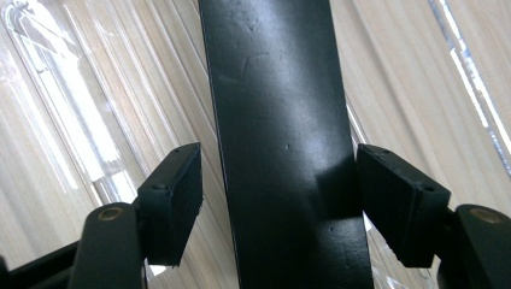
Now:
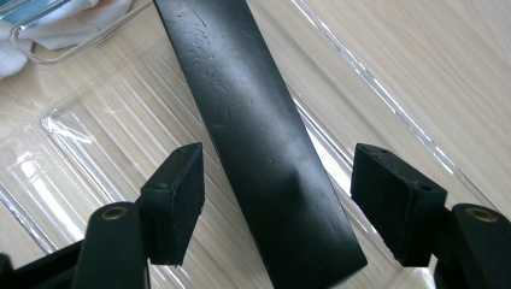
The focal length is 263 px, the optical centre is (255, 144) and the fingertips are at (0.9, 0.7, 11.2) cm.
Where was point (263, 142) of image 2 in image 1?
[284, 120]
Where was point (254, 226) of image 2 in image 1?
[240, 231]
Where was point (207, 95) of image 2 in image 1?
[223, 30]
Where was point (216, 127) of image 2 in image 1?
[223, 79]
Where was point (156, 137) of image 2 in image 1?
[146, 75]
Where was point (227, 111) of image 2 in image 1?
[244, 61]
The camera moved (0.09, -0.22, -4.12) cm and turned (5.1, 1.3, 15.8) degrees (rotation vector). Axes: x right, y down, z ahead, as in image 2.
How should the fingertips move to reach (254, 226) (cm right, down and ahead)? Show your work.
Match in image 1: (240, 231)
Lens distortion: small
Without the rotation = (240, 231) rotated by (-5.1, -1.3, -15.8) degrees = (262, 259)
Parallax in y = 259 - 226 = 33 px
Pixels from centre = 259 - 144 = 115 px
Depth = (focal length × move down - pixels from centre × move ahead) / parallax = (263 × (-0.22) - 115 × (-4.12)) / 33 = (-57.86 - (-473.8)) / 33 = 415.94 / 33 = 12.6 cm
Right of the camera = (x - centre x) × depth / focal length = (254 - 255) × 12.6 / 263 = 0.0 cm
Down from the camera = (y - centre y) × depth / focal length = (226 - 144) × 12.6 / 263 = 3.9 cm
From the fingertips = (right, down, depth) - fingertips = (0.0, 3.9, 12.6) - (0.9, 0.7, 11.2) = (-0.9, 3.2, 1.4) cm
Would the fingertips close on that exact spot? no
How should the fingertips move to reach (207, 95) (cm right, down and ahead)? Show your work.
Match in image 1: (223, 30)
Lens distortion: small
Without the rotation = (223, 30) rotated by (-5.1, -1.3, -15.8) degrees = (192, 69)
Parallax in y = 69 - 95 = -26 px
Pixels from centre = 69 - 144 = -75 px
Depth = (focal length × move down - pixels from centre × move ahead) / parallax = (263 × (-0.22) - (-75) × (-4.12)) / (-26) = (-57.86 - 309) / (-26) = -366.86 / (-26) = 14.1 cm
Right of the camera = (x - centre x) × depth / focal length = (207 - 255) × 14.1 / 263 = -2.6 cm
Down from the camera = (y - centre y) × depth / focal length = (95 - 144) × 14.1 / 263 = -2.6 cm
From the fingertips = (right, down, depth) - fingertips = (-2.6, -2.6, 14.1) - (0.9, 0.7, 11.2) = (-3.5, -3.3, 2.9) cm
Would the fingertips close on that exact spot? no
